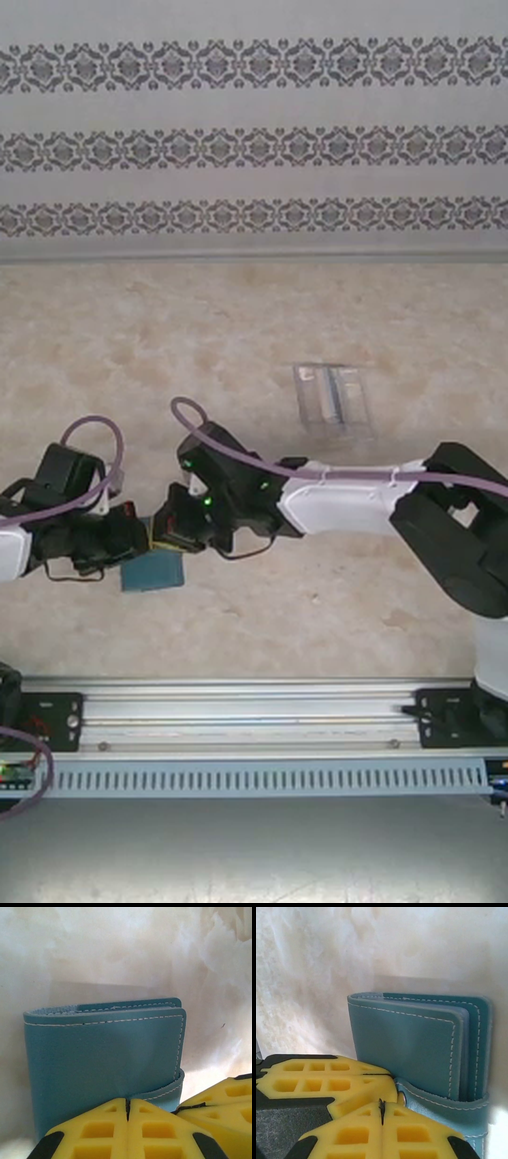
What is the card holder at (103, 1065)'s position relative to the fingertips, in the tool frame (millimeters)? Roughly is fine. 10mm to the left, 24mm up and 0mm back.
